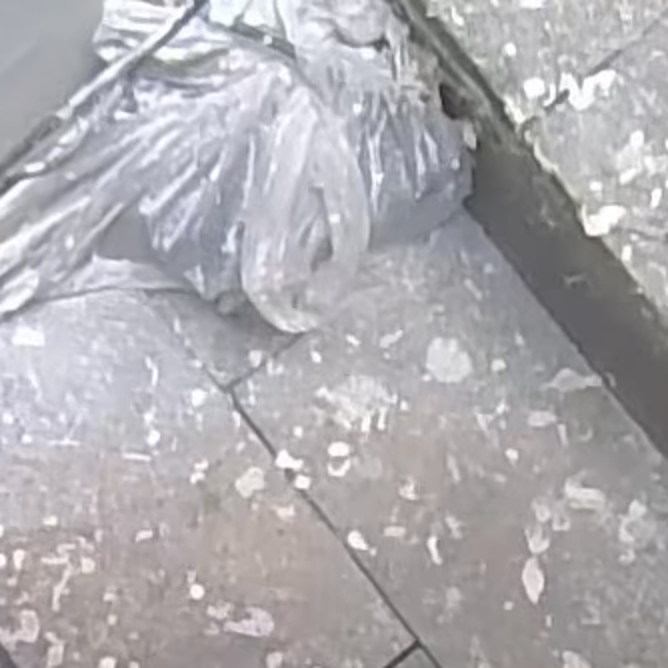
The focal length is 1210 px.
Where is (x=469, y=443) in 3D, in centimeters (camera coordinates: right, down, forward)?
(6.6, 5.3, 58.7)

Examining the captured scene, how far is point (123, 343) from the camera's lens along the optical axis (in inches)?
22.93

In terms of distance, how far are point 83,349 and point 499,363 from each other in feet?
0.659

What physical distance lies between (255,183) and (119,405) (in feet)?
0.457

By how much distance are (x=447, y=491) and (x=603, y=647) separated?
106 mm

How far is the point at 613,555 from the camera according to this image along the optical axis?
58.5cm

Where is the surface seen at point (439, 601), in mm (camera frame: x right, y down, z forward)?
(50, 128, 578)

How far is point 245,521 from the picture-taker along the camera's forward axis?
0.574m

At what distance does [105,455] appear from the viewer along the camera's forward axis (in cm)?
57.5

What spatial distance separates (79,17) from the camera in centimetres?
47.2

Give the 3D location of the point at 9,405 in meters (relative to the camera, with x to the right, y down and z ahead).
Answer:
(-0.154, 0.034, 0.575)

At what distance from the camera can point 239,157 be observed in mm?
506

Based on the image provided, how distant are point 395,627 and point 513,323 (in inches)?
6.23

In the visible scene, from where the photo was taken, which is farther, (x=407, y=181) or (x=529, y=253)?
(x=529, y=253)

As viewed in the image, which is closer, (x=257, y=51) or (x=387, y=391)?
(x=257, y=51)

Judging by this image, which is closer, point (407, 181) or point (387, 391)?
point (407, 181)

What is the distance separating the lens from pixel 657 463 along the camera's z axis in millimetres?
592

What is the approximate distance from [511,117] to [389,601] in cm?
23.7

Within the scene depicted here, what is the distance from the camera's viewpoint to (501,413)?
1.935ft

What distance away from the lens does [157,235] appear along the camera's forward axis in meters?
0.528

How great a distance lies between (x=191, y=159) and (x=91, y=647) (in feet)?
0.756
